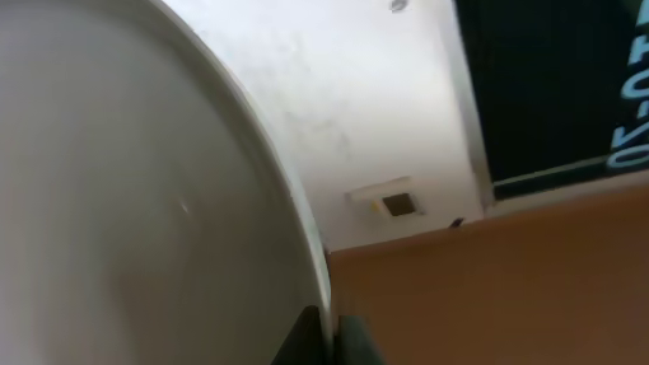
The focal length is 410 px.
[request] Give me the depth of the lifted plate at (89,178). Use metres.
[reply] 0.122 meters.
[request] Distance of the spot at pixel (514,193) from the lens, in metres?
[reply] 0.782 meters.
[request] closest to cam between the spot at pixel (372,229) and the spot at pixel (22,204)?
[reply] The spot at pixel (22,204).
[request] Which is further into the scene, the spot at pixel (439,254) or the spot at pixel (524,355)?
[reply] The spot at pixel (439,254).
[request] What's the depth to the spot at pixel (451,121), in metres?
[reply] 0.622 meters.
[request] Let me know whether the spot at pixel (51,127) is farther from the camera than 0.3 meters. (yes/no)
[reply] No.
